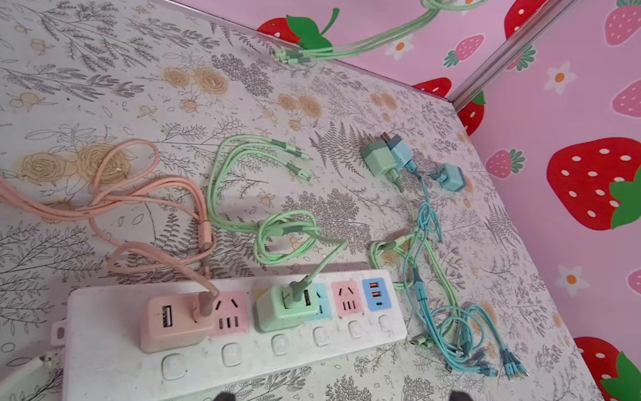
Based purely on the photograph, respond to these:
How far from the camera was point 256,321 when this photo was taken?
0.292m

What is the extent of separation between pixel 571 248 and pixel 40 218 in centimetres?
85.0

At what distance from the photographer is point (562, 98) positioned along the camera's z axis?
694 mm

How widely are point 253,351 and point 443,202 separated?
0.440 meters

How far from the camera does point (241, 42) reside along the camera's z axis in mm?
510

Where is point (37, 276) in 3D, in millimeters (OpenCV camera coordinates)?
(-204, 52, 259)

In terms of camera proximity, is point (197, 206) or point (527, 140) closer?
point (197, 206)

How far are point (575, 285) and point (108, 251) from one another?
2.673ft

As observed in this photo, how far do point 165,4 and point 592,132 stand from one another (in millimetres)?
778

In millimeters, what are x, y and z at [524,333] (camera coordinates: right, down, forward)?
(346, 211, 539)

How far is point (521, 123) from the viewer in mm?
764

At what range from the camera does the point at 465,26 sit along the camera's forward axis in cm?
69.9

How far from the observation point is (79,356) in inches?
8.75

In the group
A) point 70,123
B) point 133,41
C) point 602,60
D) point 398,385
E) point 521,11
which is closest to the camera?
point 70,123

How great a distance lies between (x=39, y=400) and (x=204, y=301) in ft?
0.428

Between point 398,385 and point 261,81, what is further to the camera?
point 261,81

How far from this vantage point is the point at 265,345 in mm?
285

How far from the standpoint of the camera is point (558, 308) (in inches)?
27.23

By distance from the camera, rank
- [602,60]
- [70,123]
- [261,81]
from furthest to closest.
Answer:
[602,60]
[261,81]
[70,123]

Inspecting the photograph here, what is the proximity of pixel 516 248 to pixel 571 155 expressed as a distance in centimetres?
21.8

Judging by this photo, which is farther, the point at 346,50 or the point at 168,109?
the point at 346,50

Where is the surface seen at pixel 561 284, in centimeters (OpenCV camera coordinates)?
(52.3, 17.1, 68.7)

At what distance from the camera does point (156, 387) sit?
0.234 metres
